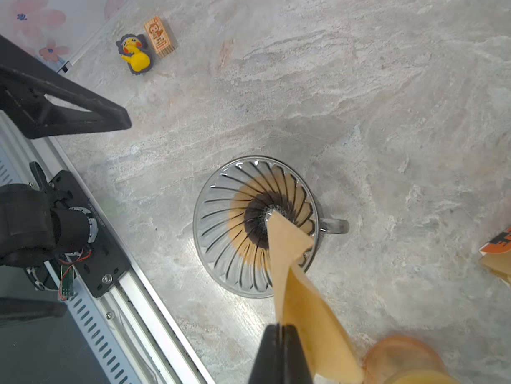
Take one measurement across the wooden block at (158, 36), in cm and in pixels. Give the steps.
Physical size ≈ 6.6 cm
Edges: (149, 19), (167, 54)
Apparent size = sqrt((167 - 149)^2 + (54 - 19)^2) = 39 px
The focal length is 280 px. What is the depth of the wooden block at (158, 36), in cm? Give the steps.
Depth = focal length * physical size / apparent size = 280 * 6.6 / 39 = 47.4 cm
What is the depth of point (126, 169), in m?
0.457
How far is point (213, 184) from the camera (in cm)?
24.7
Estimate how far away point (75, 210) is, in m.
0.434
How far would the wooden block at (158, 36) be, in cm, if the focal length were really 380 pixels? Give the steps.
Depth = focal length * physical size / apparent size = 380 * 6.6 / 39 = 64.3 cm
